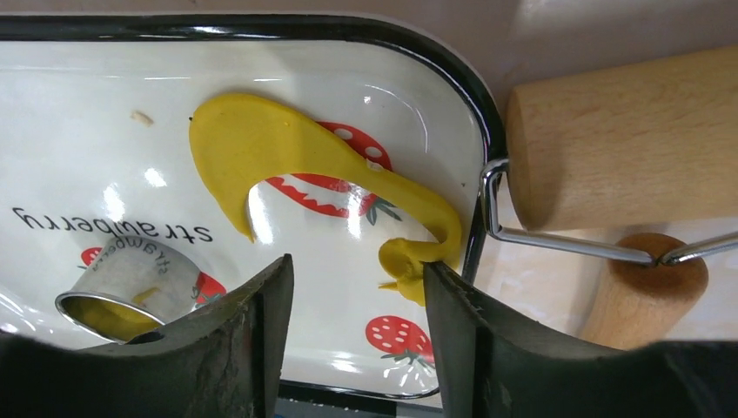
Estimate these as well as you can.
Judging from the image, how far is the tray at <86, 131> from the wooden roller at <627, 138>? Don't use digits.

one hundred eighty-two millimetres

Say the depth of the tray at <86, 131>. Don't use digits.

one hundred forty-six millimetres

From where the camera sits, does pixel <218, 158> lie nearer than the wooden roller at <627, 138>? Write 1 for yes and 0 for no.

0

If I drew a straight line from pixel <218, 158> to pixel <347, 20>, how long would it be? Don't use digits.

seventy-six millimetres

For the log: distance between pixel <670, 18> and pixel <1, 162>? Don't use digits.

two hundred fifty-three millimetres

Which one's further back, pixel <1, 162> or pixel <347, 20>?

pixel <1, 162>

